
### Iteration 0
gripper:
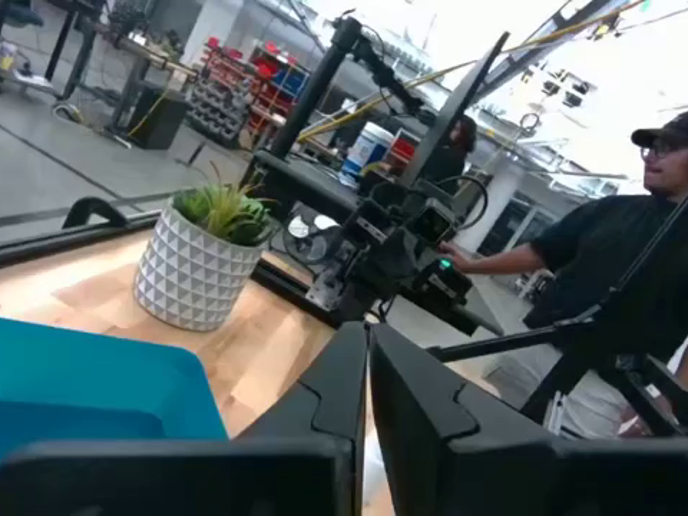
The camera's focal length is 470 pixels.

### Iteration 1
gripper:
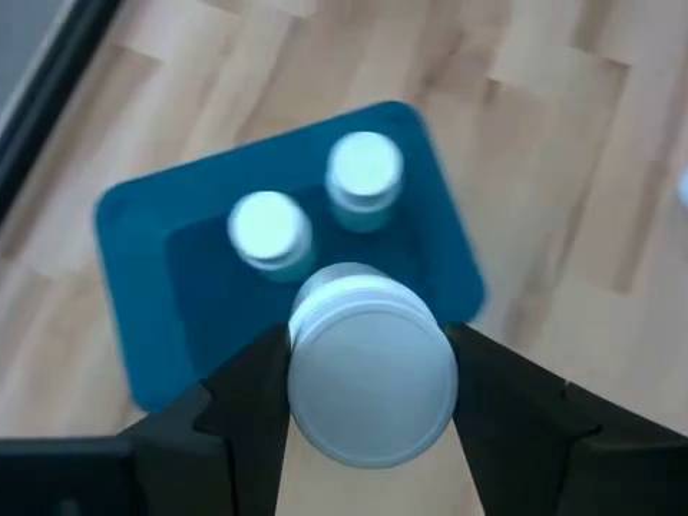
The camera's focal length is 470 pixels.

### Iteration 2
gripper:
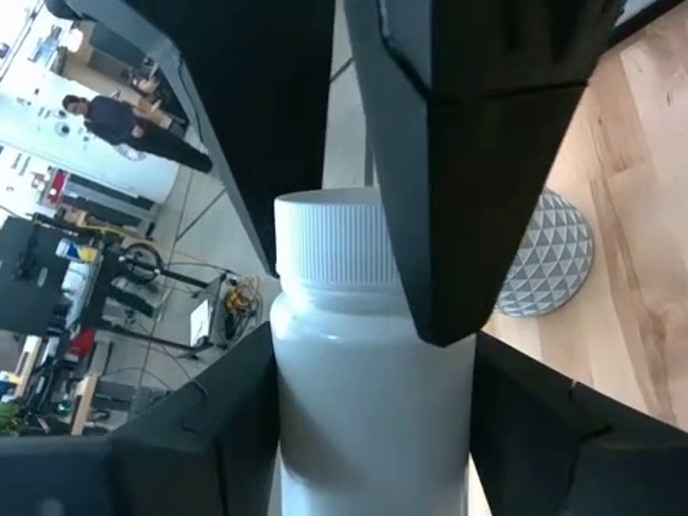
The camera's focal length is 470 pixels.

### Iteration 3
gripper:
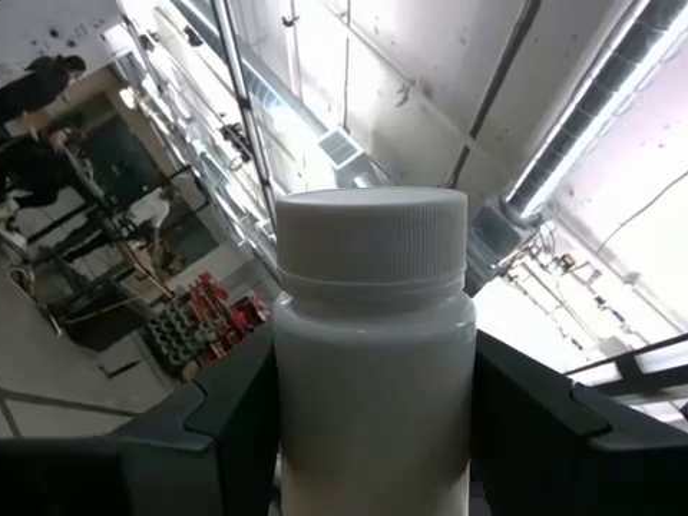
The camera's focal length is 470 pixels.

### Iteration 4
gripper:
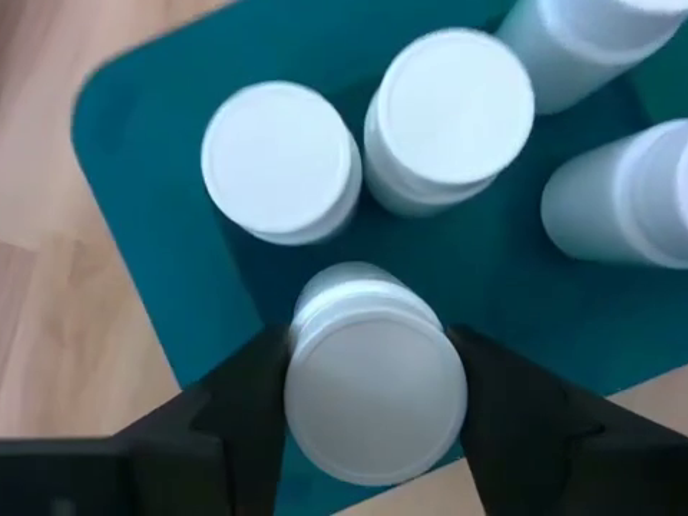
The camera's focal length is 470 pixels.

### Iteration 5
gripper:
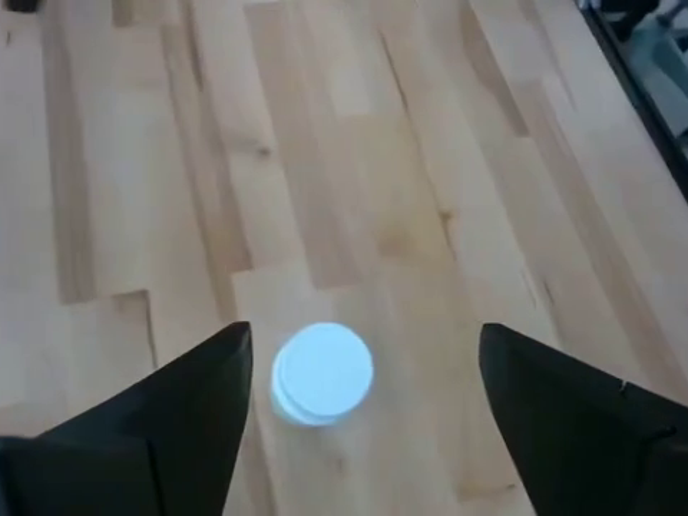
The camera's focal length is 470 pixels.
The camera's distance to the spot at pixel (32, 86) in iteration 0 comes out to 3.72m.
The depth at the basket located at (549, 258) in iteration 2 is 0.40m.
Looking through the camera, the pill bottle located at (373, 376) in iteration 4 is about 0.08m away.
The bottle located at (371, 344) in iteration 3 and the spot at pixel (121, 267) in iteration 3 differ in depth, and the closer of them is the bottle located at (371, 344) in iteration 3.
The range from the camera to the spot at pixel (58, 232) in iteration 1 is 0.31m.
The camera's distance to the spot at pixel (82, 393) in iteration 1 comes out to 0.29m.
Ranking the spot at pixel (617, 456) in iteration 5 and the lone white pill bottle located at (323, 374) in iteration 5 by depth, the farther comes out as the lone white pill bottle located at (323, 374) in iteration 5.
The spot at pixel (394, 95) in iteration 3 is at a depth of 3.40m.
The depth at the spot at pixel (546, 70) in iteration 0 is 4.28m.
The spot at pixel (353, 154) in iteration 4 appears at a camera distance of 0.12m.
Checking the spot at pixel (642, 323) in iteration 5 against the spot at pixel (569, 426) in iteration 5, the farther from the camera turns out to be the spot at pixel (642, 323) in iteration 5.
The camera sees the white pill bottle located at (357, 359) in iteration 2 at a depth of 0.08m.
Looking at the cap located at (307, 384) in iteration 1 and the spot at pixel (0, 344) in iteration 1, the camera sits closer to the cap located at (307, 384) in iteration 1.
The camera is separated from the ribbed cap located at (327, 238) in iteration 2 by 0.08m.
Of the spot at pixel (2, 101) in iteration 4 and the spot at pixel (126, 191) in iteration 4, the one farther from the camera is the spot at pixel (2, 101) in iteration 4.
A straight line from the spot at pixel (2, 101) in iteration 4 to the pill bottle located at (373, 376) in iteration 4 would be 0.19m long.
